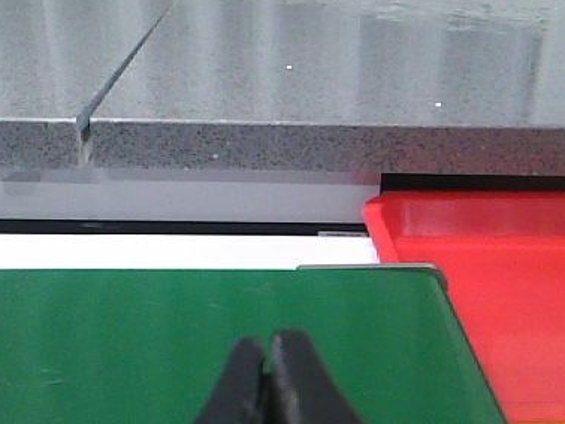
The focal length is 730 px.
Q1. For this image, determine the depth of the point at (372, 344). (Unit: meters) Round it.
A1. 0.32 m.

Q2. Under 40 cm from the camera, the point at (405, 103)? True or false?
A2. False.

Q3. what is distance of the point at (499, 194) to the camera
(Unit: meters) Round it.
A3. 0.54 m.

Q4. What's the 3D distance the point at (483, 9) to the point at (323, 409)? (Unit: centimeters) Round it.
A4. 93 cm.

